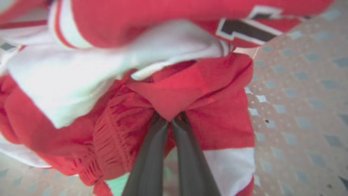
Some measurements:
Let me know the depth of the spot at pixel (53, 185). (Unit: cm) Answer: 11.0 centimeters
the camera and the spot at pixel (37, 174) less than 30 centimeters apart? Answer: yep
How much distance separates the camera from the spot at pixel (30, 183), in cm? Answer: 10.3 centimeters
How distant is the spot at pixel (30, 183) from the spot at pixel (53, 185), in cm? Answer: 1.8 centimeters
